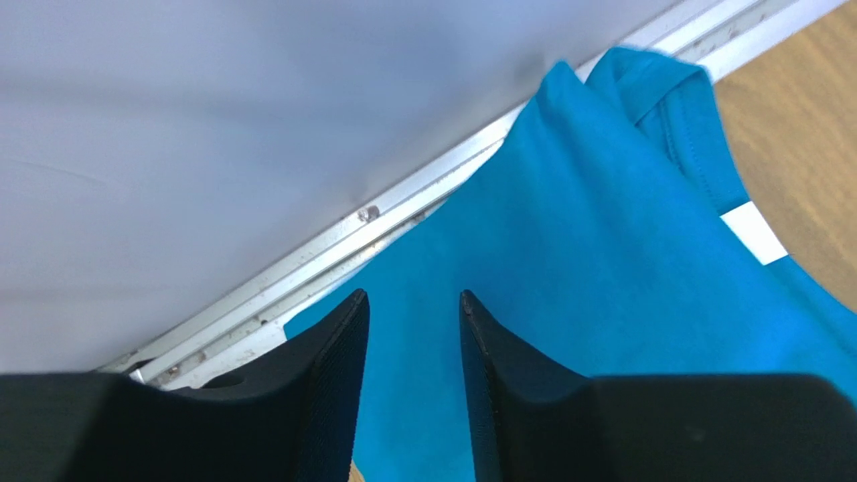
Prompt: What left-right shift would put the TCP in line with the teal cloth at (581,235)? Tell me briefly.
Response: Best guess: 7.6 cm to the right.

Prompt: Would a 2 cm advance of the TCP along its approach vector fall short of the teal cloth? (Y/N)
Response: Y

